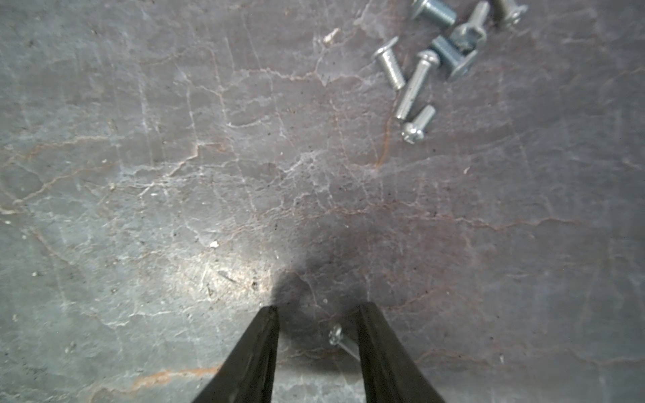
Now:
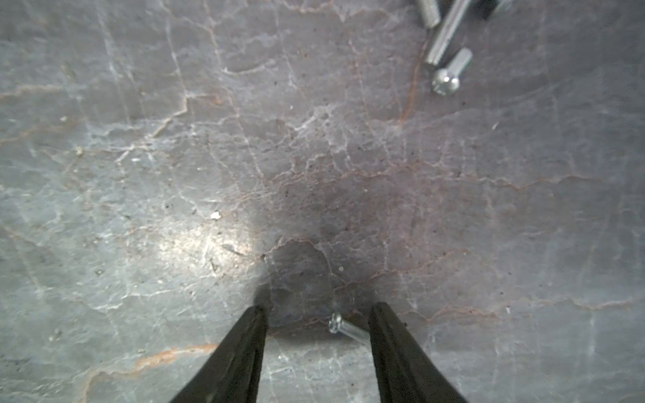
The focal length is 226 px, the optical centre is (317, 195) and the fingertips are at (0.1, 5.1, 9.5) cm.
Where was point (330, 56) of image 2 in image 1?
[314, 113]
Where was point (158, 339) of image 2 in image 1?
[156, 359]
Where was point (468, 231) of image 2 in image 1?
[449, 270]
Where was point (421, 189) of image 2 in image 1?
[399, 227]
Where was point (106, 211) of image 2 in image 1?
[126, 237]
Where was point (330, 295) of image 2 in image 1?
[315, 326]
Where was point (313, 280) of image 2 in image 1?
[299, 311]
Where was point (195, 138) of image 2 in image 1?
[202, 178]
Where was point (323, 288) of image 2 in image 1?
[308, 319]
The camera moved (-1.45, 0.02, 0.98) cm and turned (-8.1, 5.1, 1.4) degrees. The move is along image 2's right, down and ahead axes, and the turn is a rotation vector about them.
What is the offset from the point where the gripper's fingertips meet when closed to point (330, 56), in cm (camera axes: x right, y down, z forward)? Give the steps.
In image 1: (314, 113)
Lens distortion: small
Corrected for the turn = (314, 113) rotated by (8.1, -5.1, -1.4) degrees = (290, 74)
Parallax in x = 290 − 330 = -40 px
Pixels from centre = 290 − 317 = -27 px
Depth = (focal length × move right − pixels from centre × move ahead) / parallax = (226 × (-1.45) − (-27) × 0.98) / (-40) = (-327.7 − (-26.46)) / (-40) = -301.24 / (-40) = 7.5 cm
Right of the camera ≈ 0.4 cm
Down from the camera ≈ -4.3 cm
Offset = (right, down, depth) − fingertips = (0.4, -4.3, 7.5) − (0.1, 5.1, 9.5) = (0.3, -9.4, -2.0) cm
Between the fingers? no
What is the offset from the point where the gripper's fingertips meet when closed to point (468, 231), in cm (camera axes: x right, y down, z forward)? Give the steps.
In image 1: (449, 270)
Lens distortion: small
Corrected for the turn = (449, 270) rotated by (8.1, -5.1, -1.4) degrees = (421, 231)
Parallax in x = 421 − 468 = -47 px
Pixels from centre = 421 − 317 = 104 px
Depth = (focal length × move right − pixels from centre × move ahead) / parallax = (226 × (-1.45) − 104 × 0.98) / (-47) = (-327.7 − 101.92) / (-47) = -429.62 / (-47) = 9.1 cm
Right of the camera = (x − centre x) × depth / focal length = (468 − 317) × 9.1 / 226 = 6.1 cm
Down from the camera = (y − centre y) × depth / focal length = (231 − 195) × 9.1 / 226 = 1.4 cm
Offset = (right, down, depth) − fingertips = (6.1, 1.4, 9.1) − (0.1, 5.1, 9.5) = (6.0, -3.7, -0.4) cm
Between the fingers? no
